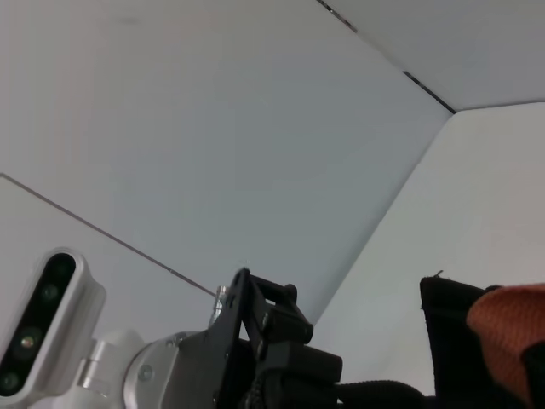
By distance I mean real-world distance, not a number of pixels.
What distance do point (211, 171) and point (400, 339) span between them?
320 mm

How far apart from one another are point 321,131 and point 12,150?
0.39 meters

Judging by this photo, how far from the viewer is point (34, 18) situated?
613 mm

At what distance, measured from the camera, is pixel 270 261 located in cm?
72.7

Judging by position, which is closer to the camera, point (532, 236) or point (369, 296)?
point (532, 236)

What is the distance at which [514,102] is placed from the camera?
2.046 feet

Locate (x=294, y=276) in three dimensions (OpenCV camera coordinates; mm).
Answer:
(23, 101, 738)

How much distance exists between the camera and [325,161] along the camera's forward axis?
726 millimetres

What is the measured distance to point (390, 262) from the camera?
650 millimetres

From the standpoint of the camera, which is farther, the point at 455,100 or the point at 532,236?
the point at 455,100

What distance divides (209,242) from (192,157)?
118mm

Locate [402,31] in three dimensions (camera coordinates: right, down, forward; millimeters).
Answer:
(152, -214, 638)

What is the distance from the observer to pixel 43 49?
61.9 centimetres

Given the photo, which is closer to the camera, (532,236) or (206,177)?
(532,236)

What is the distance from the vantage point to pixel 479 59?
59.1cm

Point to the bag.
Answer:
(447, 336)

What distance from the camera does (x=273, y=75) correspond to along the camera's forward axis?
0.69 metres

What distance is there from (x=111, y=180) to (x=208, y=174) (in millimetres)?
122
